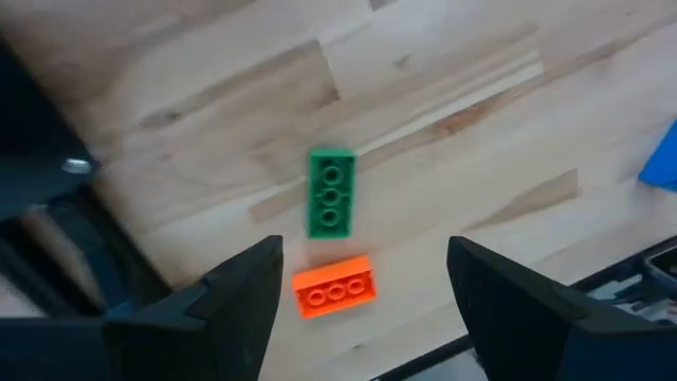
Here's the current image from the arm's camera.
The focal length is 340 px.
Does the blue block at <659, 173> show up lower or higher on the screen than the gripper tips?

The blue block at <659, 173> is higher in the image.

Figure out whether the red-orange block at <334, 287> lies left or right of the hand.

Left!

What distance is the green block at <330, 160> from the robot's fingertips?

Close to 13.6 centimetres.

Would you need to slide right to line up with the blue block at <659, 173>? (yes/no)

yes

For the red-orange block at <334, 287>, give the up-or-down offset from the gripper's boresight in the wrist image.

The red-orange block at <334, 287> is 11.4 centimetres down.

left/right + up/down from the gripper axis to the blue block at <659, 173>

The gripper should go 27.1 centimetres right and 3.0 centimetres down.

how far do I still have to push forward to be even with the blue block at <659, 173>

Looks like 19.3 centimetres.

